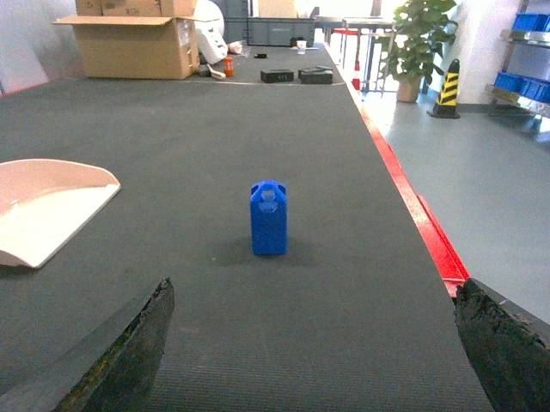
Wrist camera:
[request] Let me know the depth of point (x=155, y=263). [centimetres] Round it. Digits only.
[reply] 44
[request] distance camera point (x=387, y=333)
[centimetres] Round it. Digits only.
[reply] 35
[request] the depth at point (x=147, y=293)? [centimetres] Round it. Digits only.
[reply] 9
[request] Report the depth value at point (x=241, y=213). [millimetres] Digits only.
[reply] 546
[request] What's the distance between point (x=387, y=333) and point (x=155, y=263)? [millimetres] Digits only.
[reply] 287
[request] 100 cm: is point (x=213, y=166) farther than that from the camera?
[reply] no
